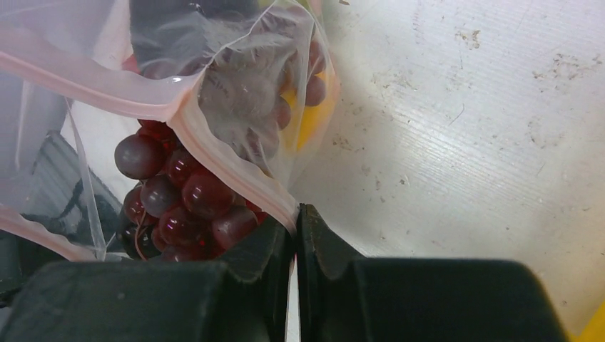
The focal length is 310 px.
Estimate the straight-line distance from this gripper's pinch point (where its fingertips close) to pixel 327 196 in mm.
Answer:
143

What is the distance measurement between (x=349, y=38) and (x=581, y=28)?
0.563 ft

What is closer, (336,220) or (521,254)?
(521,254)

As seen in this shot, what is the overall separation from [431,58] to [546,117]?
0.314 feet

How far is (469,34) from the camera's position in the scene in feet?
0.812

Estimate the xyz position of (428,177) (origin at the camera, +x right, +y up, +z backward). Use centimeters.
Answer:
(10.4, -0.5, -25.1)

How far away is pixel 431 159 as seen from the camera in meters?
0.251

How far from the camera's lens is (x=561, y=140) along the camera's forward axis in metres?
0.213

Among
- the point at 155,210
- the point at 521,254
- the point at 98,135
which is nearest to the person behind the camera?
the point at 155,210

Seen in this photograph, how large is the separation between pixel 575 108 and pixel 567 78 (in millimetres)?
22

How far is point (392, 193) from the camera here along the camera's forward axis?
0.262 meters

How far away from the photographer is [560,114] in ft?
0.705

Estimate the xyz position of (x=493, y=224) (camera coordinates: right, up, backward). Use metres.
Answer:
(0.142, -0.039, -0.226)

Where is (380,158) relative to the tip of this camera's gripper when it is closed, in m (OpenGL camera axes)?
(0.073, 0.029, -0.121)

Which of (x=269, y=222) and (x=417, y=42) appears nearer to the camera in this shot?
(x=269, y=222)

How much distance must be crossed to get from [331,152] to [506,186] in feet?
0.467

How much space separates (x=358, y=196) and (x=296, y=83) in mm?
128

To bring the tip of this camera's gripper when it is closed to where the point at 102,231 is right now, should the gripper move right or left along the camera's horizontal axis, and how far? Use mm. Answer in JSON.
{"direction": "left", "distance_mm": 270}

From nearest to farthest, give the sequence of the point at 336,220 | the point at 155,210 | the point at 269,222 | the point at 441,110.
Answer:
the point at 269,222, the point at 155,210, the point at 441,110, the point at 336,220

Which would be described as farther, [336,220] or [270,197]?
[336,220]

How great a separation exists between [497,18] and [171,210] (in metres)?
0.272

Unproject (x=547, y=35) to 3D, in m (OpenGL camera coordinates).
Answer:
(0.180, 0.098, -0.223)

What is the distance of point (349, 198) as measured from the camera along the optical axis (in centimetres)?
27.9

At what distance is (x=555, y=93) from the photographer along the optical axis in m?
0.217

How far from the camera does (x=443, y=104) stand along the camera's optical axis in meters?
0.251

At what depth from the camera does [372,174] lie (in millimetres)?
272

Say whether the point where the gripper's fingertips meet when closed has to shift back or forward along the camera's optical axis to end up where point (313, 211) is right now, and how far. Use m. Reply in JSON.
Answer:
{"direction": "back", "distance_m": 0.021}
